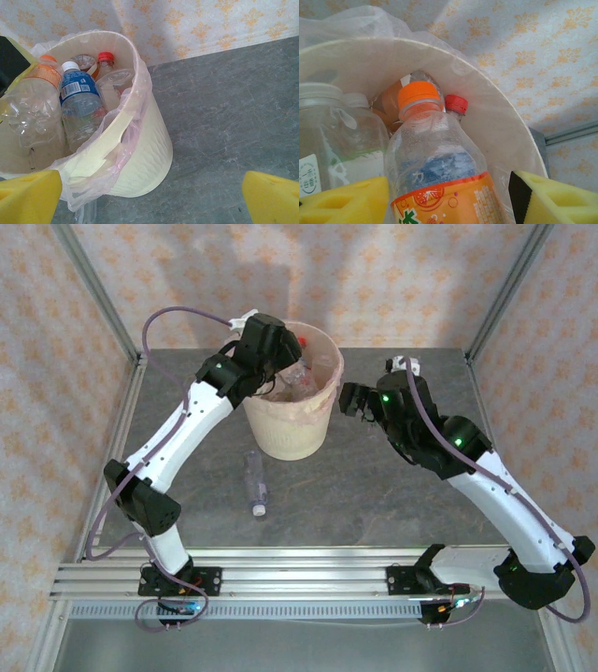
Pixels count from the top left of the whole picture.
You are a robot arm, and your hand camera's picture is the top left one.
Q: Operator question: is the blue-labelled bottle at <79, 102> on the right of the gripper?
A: Nope.
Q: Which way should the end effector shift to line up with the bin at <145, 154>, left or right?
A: Left.
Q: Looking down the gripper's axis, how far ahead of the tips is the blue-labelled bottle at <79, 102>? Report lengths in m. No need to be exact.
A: 0.17 m.
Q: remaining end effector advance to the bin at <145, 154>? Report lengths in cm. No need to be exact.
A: 17 cm.
